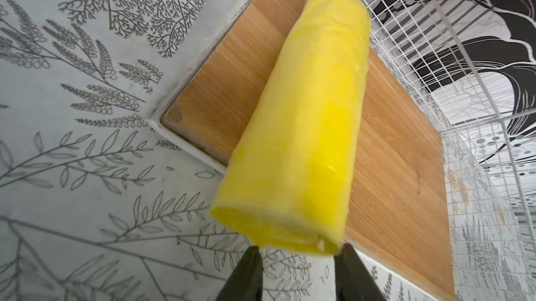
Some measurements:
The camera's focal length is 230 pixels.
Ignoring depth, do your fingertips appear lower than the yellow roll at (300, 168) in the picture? yes
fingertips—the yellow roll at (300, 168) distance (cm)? 3.7
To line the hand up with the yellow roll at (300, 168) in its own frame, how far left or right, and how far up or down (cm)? right 0.1, then up 3.6
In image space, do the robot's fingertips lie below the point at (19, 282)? no
